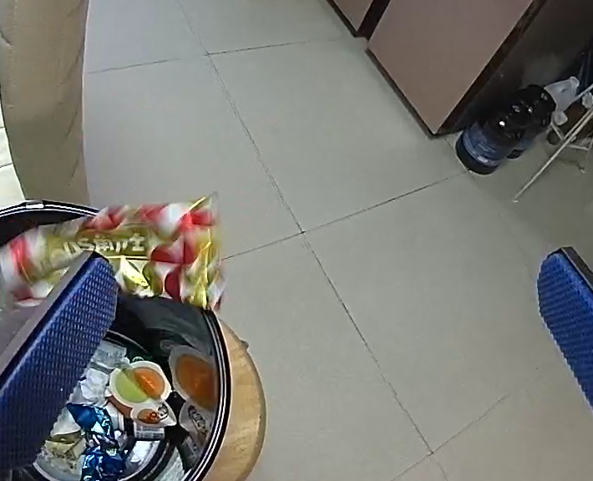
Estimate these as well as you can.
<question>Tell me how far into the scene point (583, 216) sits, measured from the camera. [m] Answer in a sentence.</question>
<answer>I'd say 1.49 m.</answer>
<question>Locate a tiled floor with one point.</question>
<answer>(412, 208)</answer>
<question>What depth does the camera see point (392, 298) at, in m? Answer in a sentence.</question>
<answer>The depth is 1.16 m.</answer>
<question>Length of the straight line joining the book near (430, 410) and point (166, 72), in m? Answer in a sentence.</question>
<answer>I can't find the book in this picture.</answer>
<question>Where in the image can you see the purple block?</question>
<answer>There isn't a purple block in this view.</answer>
